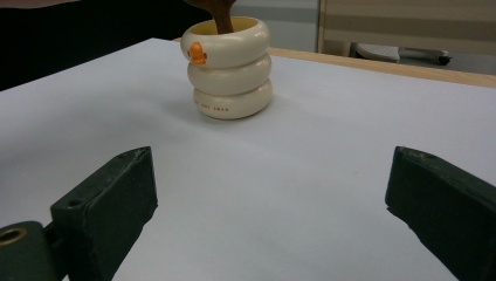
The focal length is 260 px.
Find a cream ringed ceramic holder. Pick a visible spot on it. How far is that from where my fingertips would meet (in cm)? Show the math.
Where the fingertips would meet: pixel (267, 155), depth: about 11.2 cm
Cream ringed ceramic holder: pixel (229, 67), depth: about 26.9 cm
Ahead = object depth - fingertip depth = 26.9 - 11.2 = 15.7 cm
Right of the fingertips: about -2.7 cm
Down from the fingertips: about -8.4 cm
Straight-line distance = sqrt(ahead^2 + right^2 + down^2) = sqrt(15.7^2 + (-2.7)^2 + (-8.4)^2) = 18.0 cm
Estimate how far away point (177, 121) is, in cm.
32.1
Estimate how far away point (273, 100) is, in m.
0.34
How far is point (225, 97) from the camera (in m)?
0.29
